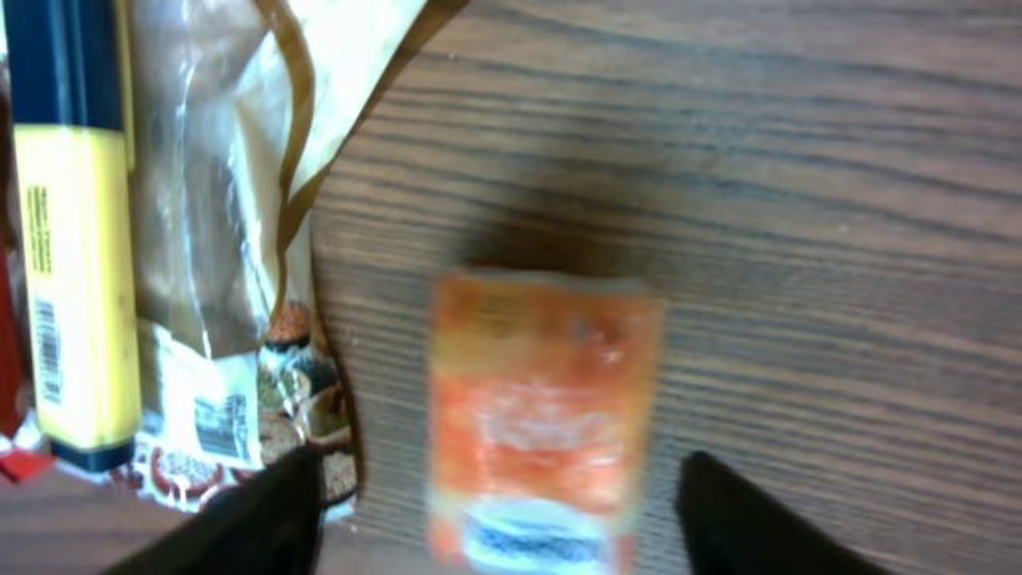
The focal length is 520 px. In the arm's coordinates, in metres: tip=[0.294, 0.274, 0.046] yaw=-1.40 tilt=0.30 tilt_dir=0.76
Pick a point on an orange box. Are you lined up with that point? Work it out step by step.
Orange box: at (545, 361)
Going straight down, the gripper lands at: (528, 408)
Error right in the image ≈ 0.004 m
Error up in the image ≈ 0.011 m
Image right, in the arm's axes = (cos(yaw), sin(yaw)) = (cos(-1.40), sin(-1.40)) = (0.170, -0.985)
Image up, in the arm's axes = (-sin(yaw), cos(yaw)) = (0.985, 0.170)
Move = error right · image right + error up · image up = 0.004 · (0.170, -0.985) + 0.011 · (0.985, 0.170) = (0.012, -0.002) m
New position = tip + move = (0.294, 0.274) + (0.012, -0.002) = (0.306, 0.272) m
Distance to move = √(0.012² + (-0.002)²) = 0.012 m
Lined up (within 0.02 m)? 0.012 < 0.02, so yes
